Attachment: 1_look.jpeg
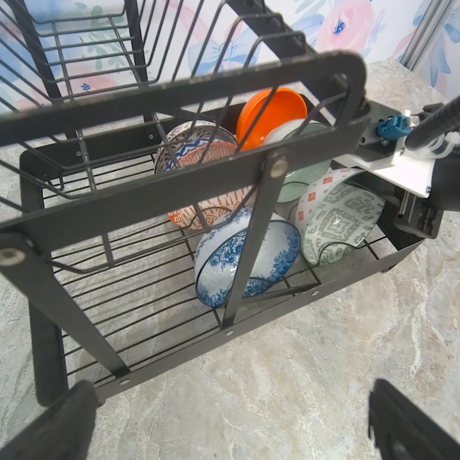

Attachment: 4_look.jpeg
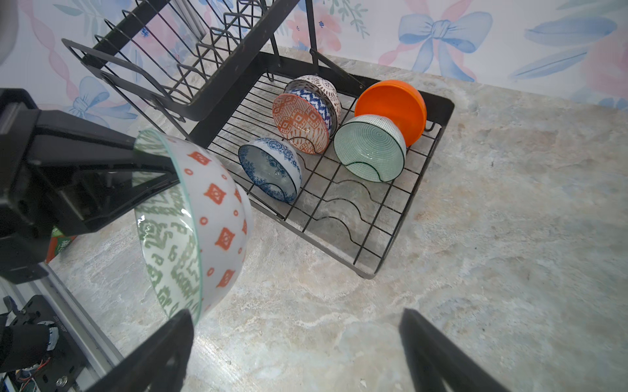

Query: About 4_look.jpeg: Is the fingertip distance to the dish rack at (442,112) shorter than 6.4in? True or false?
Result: false
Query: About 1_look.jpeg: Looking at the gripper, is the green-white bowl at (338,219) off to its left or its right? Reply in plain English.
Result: Right, no doubt.
